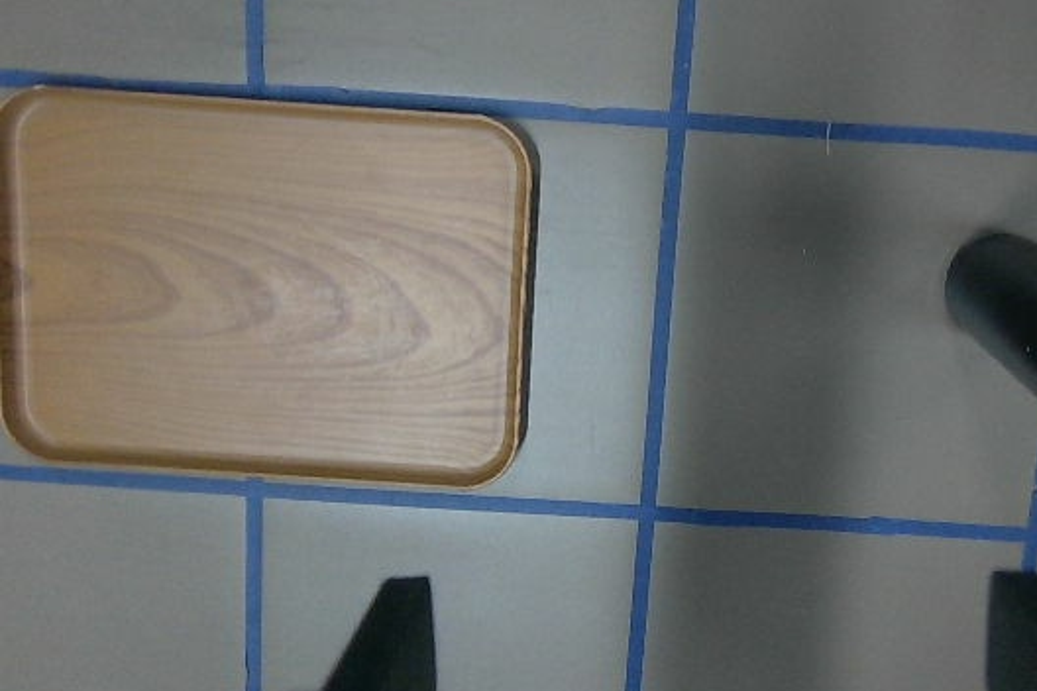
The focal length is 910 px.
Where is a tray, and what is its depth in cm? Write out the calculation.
Location: (256, 285)
Opposite edges: (248, 473), (272, 102)
Size in pixels = √((272 − 248)² + (473 − 102)²) = 372 px
Actual size ≈ 22.4 cm
Distance from the camera = focal length × actual size ÷ size in pixels = 910 × 22.4 ÷ 372 = 54.8 cm
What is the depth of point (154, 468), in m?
0.553
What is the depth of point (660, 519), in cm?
56.2
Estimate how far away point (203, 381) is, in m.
0.544
